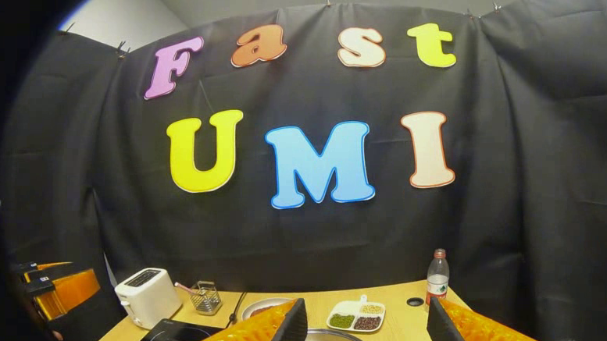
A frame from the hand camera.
Question: What depth does the camera see the spot at <426, 175> at? Report lengths in cm.
Answer: 77.3cm

Question: So is the spot at <486, 111> further from the camera than 36cm, would you say?
Answer: yes

Question: What's the 3D distance the spot at <430, 104> to the spot at <242, 272>? Report lengths in cm.
Answer: 97.6cm

Question: What is the distance between the camera and the spot at <376, 257>? Report lengths in cm.
Answer: 78.7cm

Question: What's the depth of the spot at <430, 104> in this frame? Report lengths in cm.
Answer: 78.4cm

Question: What's the distance from my viewpoint to the spot at <242, 272>? Report lengths in cm.
Answer: 84.3cm

Question: camera to the spot at <330, 133> distance pls
Report lengths in cm.
Answer: 82.5cm

